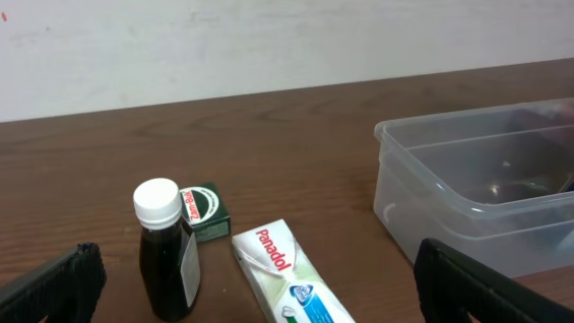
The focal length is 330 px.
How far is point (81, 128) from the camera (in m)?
0.53
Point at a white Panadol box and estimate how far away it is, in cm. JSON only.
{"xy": [295, 297], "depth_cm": 23.3}
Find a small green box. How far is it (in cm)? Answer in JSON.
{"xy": [206, 216], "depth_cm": 31.3}
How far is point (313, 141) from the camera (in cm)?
47.9
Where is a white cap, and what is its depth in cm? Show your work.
Location: (157, 197)
Opposite edges: (152, 180), (163, 227)
Size in pixels = sqrt((163 - 152)**2 + (227 - 180)**2) = 48 px
Physical size ~ 3.1 cm
Depth = focal length * physical size / size in pixels = 330 * 3.1 / 48 = 21.3 cm
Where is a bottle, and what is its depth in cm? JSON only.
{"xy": [169, 260], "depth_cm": 21.9}
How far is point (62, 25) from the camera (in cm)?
50.9
